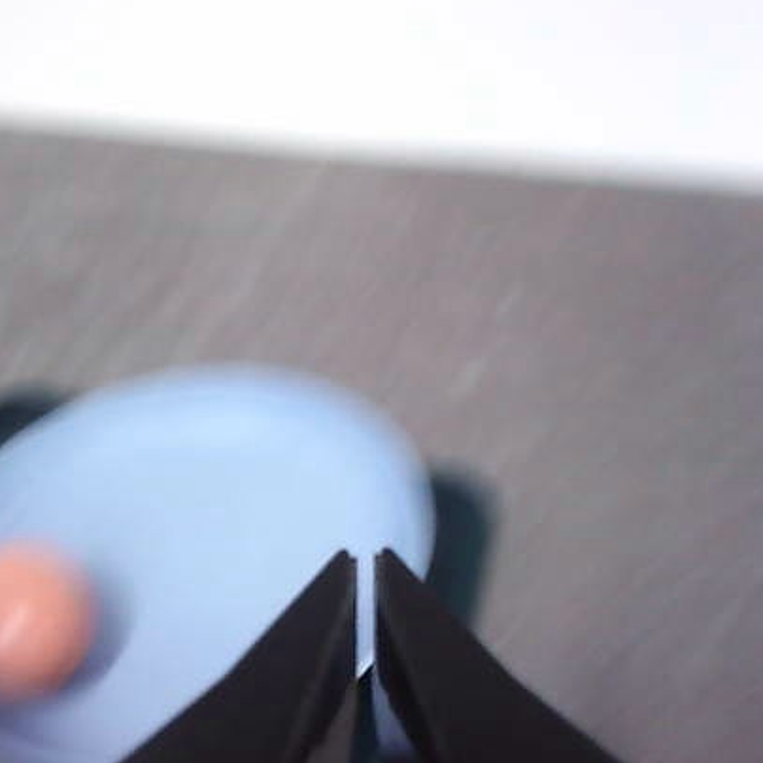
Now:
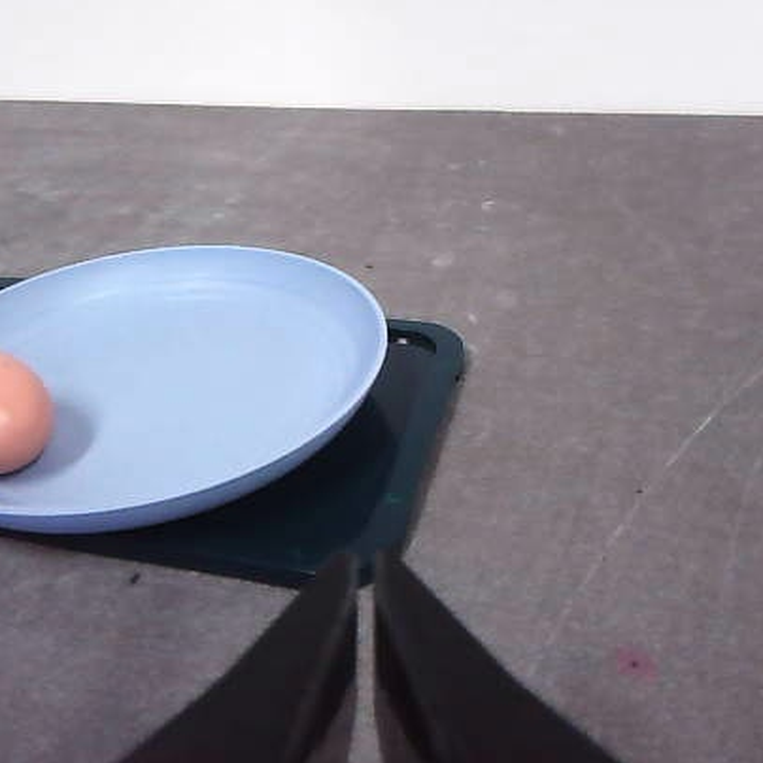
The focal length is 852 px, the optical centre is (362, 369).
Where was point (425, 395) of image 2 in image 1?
[463, 570]
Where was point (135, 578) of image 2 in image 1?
out of view
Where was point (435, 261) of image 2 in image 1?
[462, 375]
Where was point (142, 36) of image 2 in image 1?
[152, 64]
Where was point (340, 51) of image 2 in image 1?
[358, 94]
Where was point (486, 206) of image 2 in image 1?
[510, 301]
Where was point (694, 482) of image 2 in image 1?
[726, 689]
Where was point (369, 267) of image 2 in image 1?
[396, 380]
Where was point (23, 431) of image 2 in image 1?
[73, 634]
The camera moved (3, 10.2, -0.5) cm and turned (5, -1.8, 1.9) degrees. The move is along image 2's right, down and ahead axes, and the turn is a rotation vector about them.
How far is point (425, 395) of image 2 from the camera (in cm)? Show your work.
Same point in image 1: (463, 570)
Lens distortion: small
Corrected for the turn = (463, 570) rotated by (-5, 1.8, -1.9) degrees = (501, 647)
Disparity in y = 647 - 395 = 252 px
Pixels from centre = 647 - 369 = 278 px
Depth = (focal length * move down - pixels from centre * move ahead) / disparity = (852 * 10.2 - 278 * (-0.5)) / 252 = (8690.4 - (-139)) / 252 = 8829.4 / 252 = 35.0 cm
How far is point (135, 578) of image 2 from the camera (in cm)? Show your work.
Same point in image 1: out of view, so can't triangulate
Depth ~ 28.4 cm
